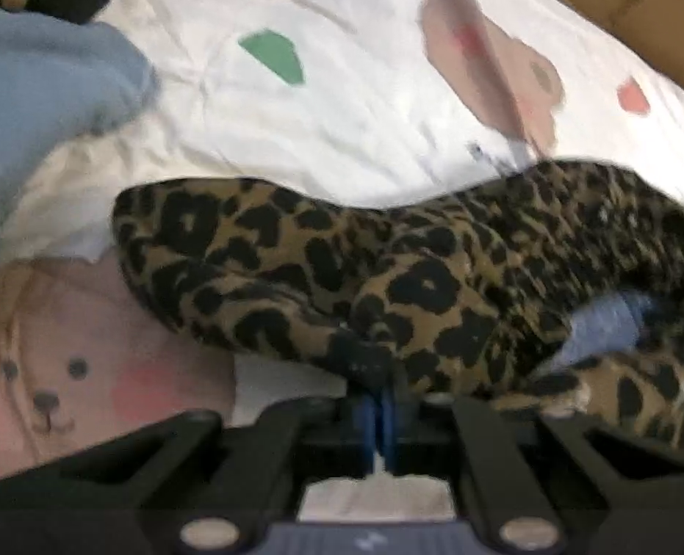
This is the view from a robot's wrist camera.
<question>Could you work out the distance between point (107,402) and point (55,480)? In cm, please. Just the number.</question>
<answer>18.3</answer>
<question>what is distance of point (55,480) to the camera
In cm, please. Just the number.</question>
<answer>6.8</answer>
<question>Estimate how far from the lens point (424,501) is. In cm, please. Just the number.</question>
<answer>26.7</answer>
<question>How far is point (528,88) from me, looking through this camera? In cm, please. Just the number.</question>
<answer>43.2</answer>
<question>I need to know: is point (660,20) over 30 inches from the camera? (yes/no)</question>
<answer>no</answer>
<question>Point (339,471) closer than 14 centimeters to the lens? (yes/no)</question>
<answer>yes</answer>
